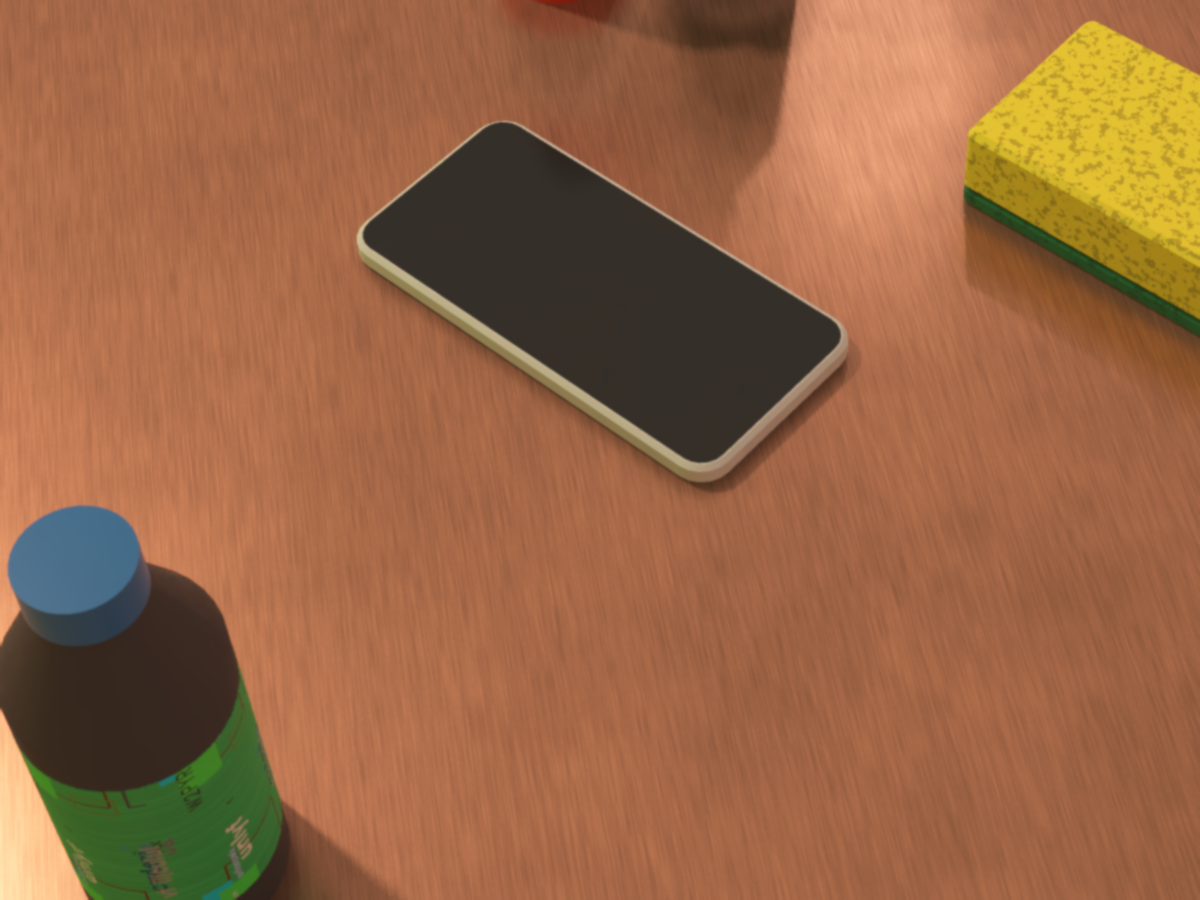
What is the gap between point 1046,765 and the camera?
689mm

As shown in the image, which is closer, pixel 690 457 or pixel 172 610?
pixel 172 610

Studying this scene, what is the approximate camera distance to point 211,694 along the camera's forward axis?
1.978 feet

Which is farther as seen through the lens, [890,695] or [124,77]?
[124,77]

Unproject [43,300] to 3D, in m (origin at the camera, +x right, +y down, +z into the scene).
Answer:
(-0.176, -0.047, 0.811)

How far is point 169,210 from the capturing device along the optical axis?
832 mm

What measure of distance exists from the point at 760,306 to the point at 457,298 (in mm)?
93

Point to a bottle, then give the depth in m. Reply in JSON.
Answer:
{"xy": [136, 719], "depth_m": 0.592}

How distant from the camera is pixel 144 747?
595 millimetres

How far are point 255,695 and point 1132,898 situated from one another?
245 mm

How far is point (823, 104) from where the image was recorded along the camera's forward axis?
33.25 inches

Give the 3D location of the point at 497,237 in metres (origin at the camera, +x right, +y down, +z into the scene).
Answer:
(-0.032, -0.067, 0.806)

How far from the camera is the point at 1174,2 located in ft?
2.836

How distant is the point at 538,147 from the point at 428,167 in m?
0.038

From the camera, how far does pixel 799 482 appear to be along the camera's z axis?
751 mm

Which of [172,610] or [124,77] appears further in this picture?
[124,77]

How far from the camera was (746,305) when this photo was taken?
30.82 inches

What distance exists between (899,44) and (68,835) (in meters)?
0.398
